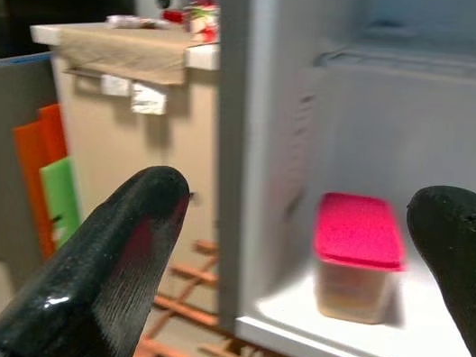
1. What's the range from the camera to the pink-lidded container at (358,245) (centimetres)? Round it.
27 cm.
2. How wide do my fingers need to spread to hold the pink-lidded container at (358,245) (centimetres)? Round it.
6 cm.
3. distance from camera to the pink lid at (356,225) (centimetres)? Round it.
29 cm.
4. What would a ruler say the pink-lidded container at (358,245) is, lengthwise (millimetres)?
100 mm.
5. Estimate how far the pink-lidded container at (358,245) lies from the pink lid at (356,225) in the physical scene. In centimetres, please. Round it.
2 cm.
